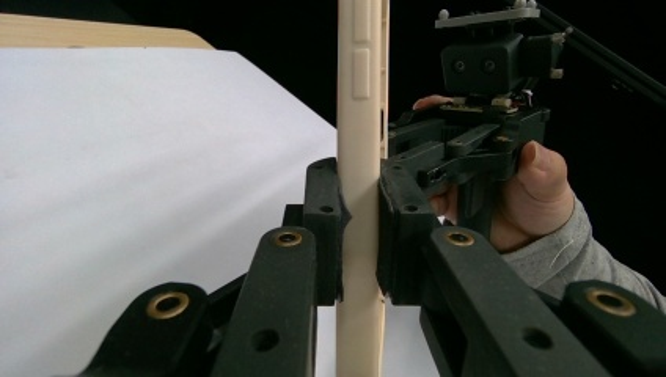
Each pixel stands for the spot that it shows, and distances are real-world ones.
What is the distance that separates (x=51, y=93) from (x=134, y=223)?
0.155m

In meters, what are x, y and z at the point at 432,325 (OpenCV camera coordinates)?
(0.019, 0.026, 0.064)

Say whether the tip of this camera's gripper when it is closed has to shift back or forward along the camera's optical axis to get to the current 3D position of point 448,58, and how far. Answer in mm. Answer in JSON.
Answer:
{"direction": "forward", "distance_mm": 104}

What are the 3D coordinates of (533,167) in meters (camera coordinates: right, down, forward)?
(0.118, -0.013, 0.200)

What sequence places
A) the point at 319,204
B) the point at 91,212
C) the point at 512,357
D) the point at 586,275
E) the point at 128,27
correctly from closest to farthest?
the point at 512,357 → the point at 319,204 → the point at 91,212 → the point at 586,275 → the point at 128,27

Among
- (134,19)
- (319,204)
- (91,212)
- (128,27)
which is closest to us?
(319,204)

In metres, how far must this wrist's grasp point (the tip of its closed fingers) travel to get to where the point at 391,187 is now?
0.032

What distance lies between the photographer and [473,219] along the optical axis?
23.3cm

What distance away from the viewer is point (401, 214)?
0.069 meters

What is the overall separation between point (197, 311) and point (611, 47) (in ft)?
3.565

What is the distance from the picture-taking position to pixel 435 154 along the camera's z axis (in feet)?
0.557

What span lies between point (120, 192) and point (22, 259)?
7.8 centimetres

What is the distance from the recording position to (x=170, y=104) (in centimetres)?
37.4

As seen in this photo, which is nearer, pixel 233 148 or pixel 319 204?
pixel 319 204

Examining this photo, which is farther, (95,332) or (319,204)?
(95,332)

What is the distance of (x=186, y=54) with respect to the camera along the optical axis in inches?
18.93

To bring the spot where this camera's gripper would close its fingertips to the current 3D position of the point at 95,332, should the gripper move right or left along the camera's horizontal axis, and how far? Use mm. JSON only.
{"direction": "left", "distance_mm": 141}

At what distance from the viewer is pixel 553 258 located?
26.5cm

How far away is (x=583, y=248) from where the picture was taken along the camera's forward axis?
0.268 m

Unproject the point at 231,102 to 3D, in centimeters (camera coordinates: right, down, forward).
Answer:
(-13.3, -11.3, 44.9)

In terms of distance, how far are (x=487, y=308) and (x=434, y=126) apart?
181mm

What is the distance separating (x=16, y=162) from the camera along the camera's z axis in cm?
23.2

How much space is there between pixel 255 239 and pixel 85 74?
0.788 feet

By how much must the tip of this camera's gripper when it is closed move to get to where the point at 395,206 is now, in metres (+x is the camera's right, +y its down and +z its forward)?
(0.003, 0.002, -0.040)

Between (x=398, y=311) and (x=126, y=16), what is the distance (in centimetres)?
107.3

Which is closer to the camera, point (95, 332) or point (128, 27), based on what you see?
point (95, 332)

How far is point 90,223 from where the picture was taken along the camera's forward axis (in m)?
0.229
